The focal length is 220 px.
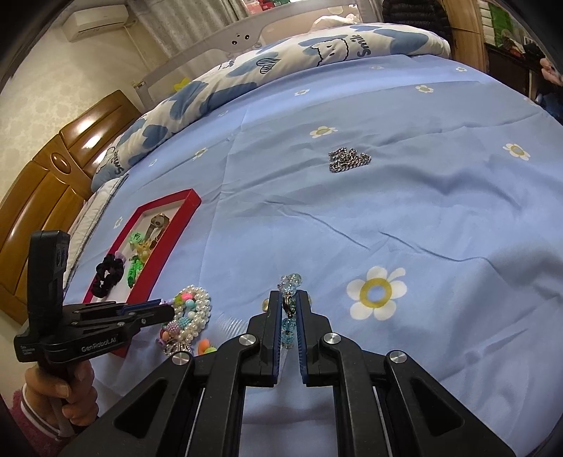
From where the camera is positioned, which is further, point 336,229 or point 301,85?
point 301,85

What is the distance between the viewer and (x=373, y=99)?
36.0 centimetres

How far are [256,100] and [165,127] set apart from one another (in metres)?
0.46

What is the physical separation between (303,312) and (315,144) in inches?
11.40

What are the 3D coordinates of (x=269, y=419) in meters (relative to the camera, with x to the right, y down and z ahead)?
(-0.011, 0.123, 0.112)

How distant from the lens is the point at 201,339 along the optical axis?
0.582 ft

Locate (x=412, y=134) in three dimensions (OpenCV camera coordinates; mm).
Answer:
(186, -159, 252)

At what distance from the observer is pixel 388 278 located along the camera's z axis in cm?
15.0

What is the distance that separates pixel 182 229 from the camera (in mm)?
305

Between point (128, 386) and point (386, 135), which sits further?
point (386, 135)

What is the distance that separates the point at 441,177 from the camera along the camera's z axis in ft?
0.59

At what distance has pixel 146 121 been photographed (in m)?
0.79

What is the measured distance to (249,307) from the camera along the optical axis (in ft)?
0.61

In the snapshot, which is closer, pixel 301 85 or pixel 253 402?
pixel 253 402

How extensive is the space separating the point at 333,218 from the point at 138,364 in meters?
0.28

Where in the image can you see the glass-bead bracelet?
(290, 283)

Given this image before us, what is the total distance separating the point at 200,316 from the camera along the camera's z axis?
7.37 inches

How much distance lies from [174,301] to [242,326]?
86 millimetres
